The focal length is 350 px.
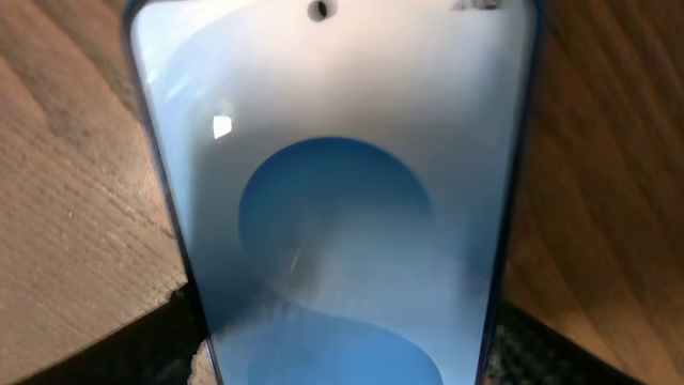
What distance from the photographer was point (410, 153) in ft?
0.236

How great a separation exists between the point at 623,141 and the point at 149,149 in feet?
0.358

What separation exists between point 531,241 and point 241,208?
0.072 meters

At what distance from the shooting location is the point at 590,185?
8.1cm

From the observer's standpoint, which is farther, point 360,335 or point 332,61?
point 360,335

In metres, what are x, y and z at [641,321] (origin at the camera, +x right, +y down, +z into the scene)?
(0.084, 0.036, 0.097)

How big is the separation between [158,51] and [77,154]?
3.7cm

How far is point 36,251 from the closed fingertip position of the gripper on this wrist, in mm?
87

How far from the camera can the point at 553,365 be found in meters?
0.068

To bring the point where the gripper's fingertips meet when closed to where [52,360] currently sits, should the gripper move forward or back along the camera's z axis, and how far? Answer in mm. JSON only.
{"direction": "forward", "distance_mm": 18}

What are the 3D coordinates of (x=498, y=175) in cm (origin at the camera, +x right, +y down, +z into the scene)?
(3.4, -0.4, 7.6)

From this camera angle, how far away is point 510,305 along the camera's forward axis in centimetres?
8.8

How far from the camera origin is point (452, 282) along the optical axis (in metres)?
0.082

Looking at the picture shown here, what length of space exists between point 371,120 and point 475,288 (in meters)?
0.048

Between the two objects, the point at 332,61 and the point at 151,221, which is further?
the point at 151,221

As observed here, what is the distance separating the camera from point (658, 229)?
0.085 m

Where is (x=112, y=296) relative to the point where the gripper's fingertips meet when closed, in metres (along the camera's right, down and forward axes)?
(-0.067, -0.003, 0.006)

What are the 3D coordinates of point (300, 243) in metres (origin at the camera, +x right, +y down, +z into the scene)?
(-0.010, 0.012, 0.080)

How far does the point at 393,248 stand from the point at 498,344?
40 mm

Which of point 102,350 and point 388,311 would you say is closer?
point 102,350

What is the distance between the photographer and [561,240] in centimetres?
8.8

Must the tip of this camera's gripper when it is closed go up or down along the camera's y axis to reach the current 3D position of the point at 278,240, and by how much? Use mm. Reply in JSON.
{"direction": "up", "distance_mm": 23}

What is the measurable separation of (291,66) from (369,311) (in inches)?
2.31

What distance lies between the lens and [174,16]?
6.7 cm

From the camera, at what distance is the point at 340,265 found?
0.267 feet
